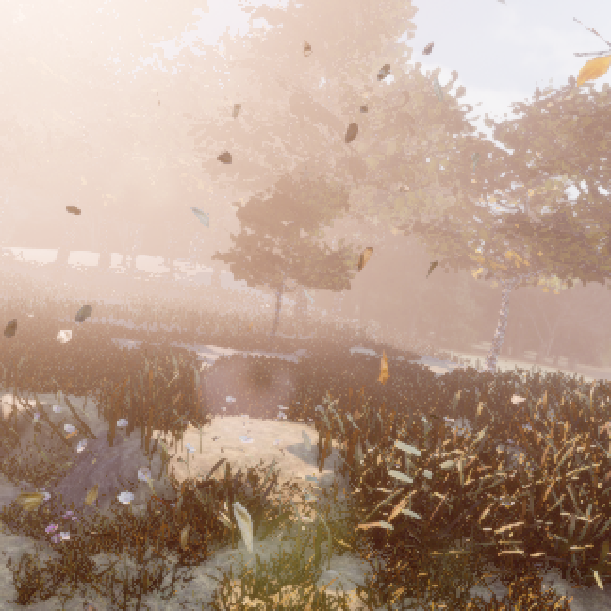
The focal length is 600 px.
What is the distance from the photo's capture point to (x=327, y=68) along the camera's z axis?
45329mm

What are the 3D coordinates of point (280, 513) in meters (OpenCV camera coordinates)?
(-0.52, 3.47, 10.41)

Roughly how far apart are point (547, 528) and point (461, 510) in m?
1.37

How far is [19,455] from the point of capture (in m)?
11.6

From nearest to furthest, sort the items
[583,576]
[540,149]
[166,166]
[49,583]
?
[49,583] → [583,576] → [540,149] → [166,166]

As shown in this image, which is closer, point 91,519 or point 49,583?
point 49,583

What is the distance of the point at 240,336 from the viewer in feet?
111

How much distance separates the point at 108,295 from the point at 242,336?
105 feet

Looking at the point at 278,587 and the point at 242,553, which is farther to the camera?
the point at 242,553

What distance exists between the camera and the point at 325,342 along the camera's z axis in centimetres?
3674

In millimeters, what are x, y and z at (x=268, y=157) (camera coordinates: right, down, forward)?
(-2691, -9964, 40207)

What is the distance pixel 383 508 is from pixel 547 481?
359 cm

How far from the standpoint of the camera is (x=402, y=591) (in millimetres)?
8964

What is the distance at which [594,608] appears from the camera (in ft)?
35.1

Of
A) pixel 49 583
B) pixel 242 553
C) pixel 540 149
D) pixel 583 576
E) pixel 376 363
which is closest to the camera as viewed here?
pixel 49 583

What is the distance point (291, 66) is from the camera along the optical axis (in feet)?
142

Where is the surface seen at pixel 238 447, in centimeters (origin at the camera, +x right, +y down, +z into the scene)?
(-143, 283, 1220)

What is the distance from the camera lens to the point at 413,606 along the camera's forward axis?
8.62 meters

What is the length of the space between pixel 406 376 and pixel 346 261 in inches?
240

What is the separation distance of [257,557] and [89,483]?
3.60 metres

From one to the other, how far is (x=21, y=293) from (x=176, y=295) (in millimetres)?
28684

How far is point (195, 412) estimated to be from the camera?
13.9m

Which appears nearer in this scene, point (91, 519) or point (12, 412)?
point (91, 519)
